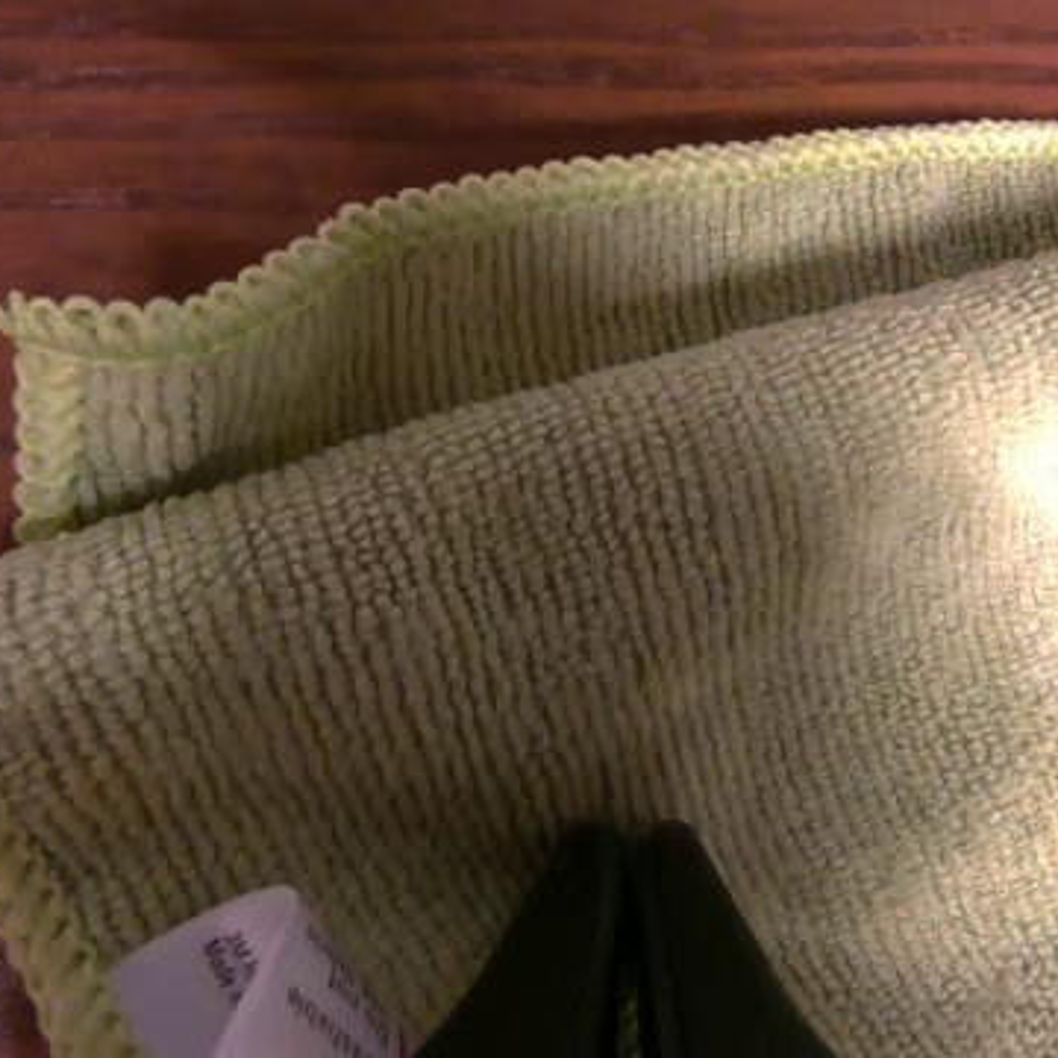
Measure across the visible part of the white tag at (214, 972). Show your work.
Physical size ≈ 1.9 cm
Opposite edges: (116, 972), (348, 972)
Apparent size = 348 − 116 = 232 px
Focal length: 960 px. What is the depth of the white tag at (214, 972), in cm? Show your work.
Depth = focal length × physical size / apparent size = 960 × 1.9 / 232 = 7.9 cm
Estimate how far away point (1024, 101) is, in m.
0.123
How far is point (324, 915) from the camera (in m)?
0.084
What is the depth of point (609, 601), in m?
0.089
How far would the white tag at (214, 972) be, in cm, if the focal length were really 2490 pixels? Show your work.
Depth = focal length × physical size / apparent size = 2490 × 1.9 / 232 = 20.4 cm
